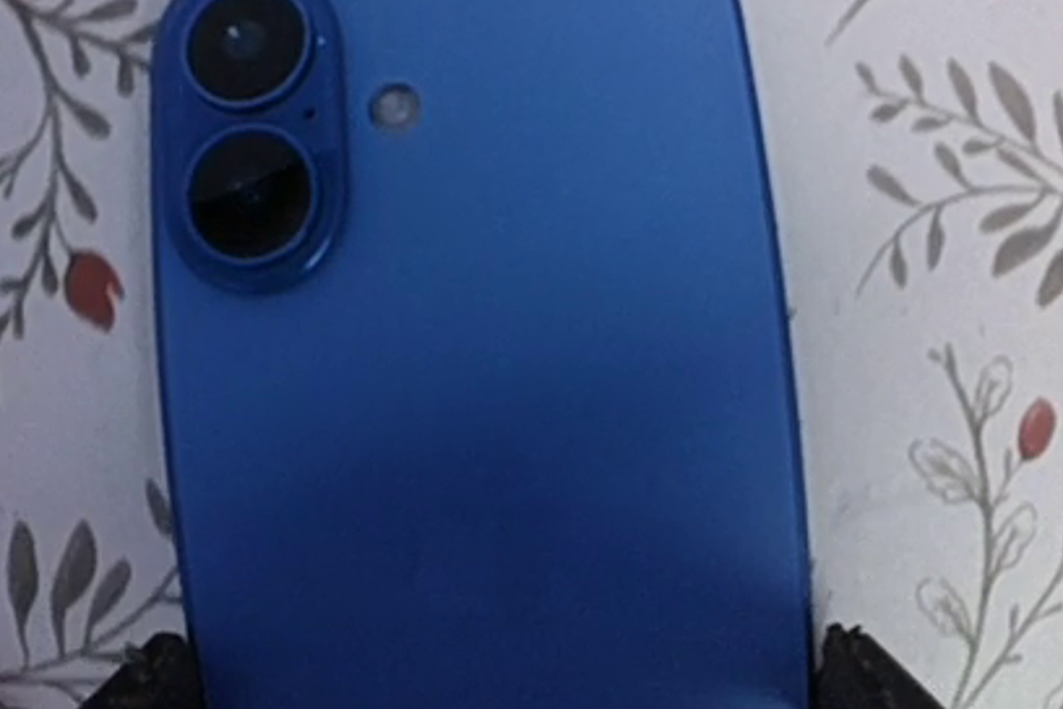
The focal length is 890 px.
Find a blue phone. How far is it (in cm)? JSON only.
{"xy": [478, 368], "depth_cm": 9.4}
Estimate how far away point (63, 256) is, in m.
0.10
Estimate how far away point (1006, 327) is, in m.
0.10
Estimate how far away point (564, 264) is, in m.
0.10
